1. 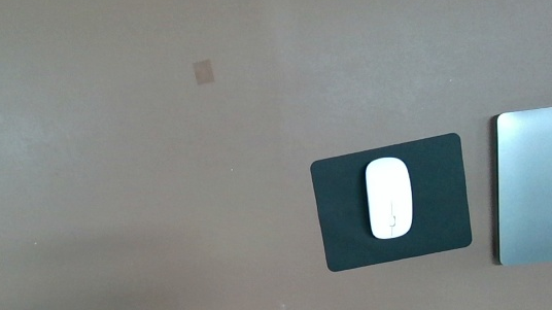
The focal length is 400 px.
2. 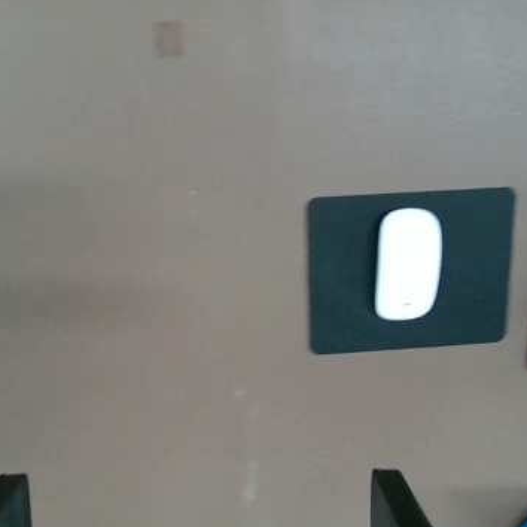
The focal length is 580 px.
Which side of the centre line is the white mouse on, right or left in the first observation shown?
right
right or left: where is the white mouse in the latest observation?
right
